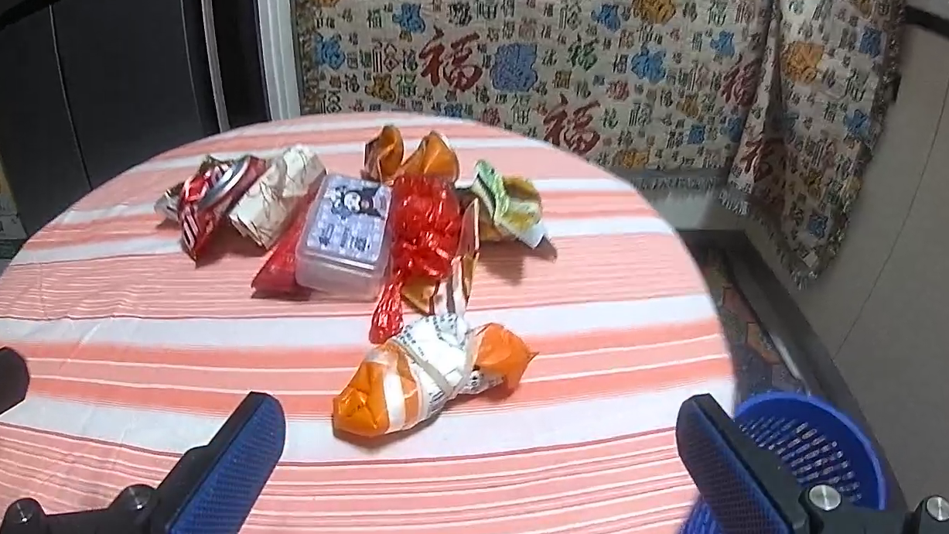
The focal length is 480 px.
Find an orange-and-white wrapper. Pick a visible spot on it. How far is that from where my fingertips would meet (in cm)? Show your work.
Where the fingertips would meet: pixel (480, 386), depth ≈ 12.9 cm
Orange-and-white wrapper: pixel (438, 360), depth ≈ 24.7 cm
Ahead = object depth - fingertip depth = 24.7 - 12.9 = 11.8 cm
Right of the fingertips ≈ -2.1 cm
Down from the fingertips ≈ 1.9 cm
Straight-line distance = √(ahead² + right² + down²) = √(11.8² + (-2.1)² + 1.9²) = 12.1 cm
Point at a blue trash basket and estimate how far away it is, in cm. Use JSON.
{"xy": [803, 429], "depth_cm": 50.1}
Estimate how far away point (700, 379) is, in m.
0.271
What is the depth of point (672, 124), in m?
0.937
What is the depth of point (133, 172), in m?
0.497
